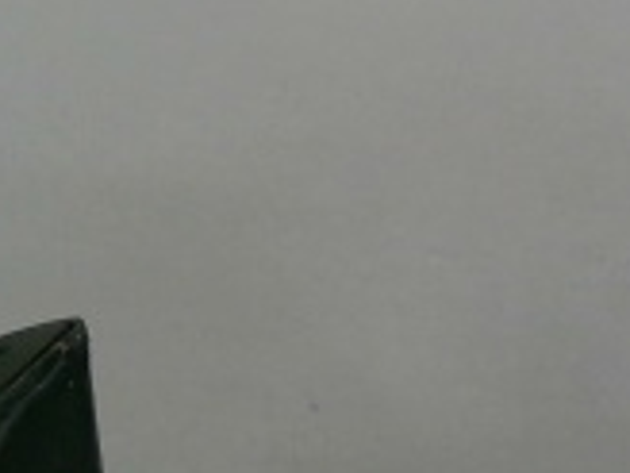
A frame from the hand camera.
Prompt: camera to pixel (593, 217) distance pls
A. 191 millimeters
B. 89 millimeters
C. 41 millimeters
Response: A

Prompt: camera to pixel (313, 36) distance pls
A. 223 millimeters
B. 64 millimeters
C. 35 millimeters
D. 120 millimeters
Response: A

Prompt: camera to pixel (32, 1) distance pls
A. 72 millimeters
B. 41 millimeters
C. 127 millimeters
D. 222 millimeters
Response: D

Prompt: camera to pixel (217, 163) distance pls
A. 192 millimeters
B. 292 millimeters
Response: A

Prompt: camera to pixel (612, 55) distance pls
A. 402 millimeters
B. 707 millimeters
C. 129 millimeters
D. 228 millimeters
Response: D

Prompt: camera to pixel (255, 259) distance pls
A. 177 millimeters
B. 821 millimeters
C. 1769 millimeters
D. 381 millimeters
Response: A

